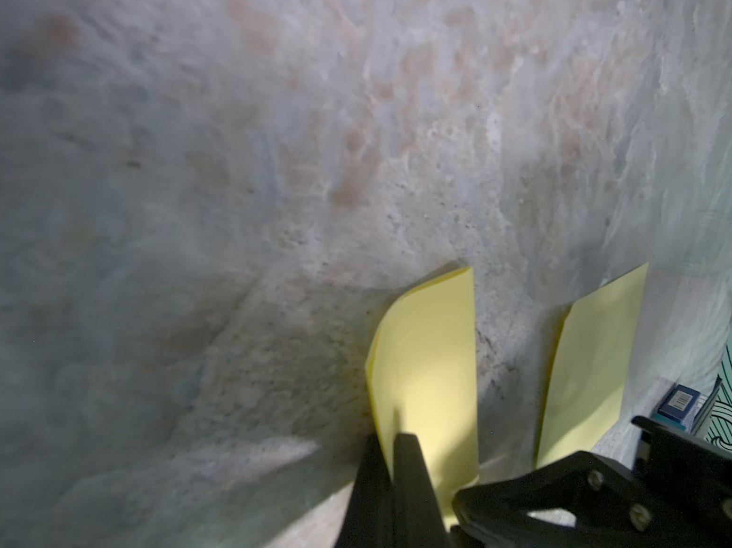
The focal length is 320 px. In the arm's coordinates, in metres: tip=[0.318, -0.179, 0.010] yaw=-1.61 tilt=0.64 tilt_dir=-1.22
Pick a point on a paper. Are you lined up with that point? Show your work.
Paper: pixel (590, 368)
Spot straight below the gripper: (382, 439)
Error right in the picture ~ 0.148 m
Error up in the picture ~ -0.026 m (measured parallel to the ground, though from here the point appears above the landing spot)
Picture right, in the arm's axes = (cos(yaw), sin(yaw)) = (cos(-1.61), sin(-1.61)) = (-0.039, -0.999)
Picture up, in the arm's axes = (-sin(yaw), cos(yaw)) = (0.999, -0.039)
Move = error right * picture right + error up * picture up = 0.148 * (-0.039, -0.999) + (-0.026) * (0.999, -0.039) = (-0.032, -0.147) m
Goal = tip + move = (0.318, -0.179) + (-0.032, -0.147) = (0.286, -0.326) m
Distance to move = sqrt((-0.032)**2 + (-0.147)**2) = 0.150 m
Lined up (within 0.02 m)? 0.150 >= 0.02, so no
